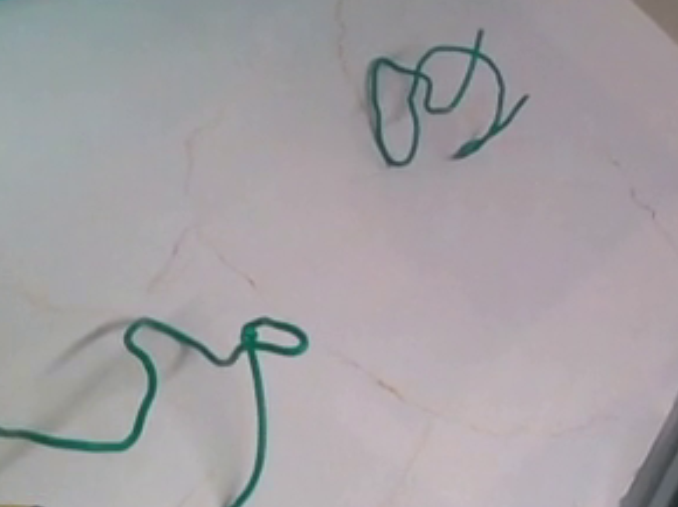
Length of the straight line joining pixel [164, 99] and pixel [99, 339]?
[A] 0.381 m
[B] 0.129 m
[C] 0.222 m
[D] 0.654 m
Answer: B
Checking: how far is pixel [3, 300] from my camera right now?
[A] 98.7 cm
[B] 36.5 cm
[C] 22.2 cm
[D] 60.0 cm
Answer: B
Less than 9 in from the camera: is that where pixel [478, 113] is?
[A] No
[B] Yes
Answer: A
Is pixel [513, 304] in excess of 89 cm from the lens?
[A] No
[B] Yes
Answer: A
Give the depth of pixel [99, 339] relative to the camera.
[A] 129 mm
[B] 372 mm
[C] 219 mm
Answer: B
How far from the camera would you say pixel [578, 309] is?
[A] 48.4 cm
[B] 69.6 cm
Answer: A
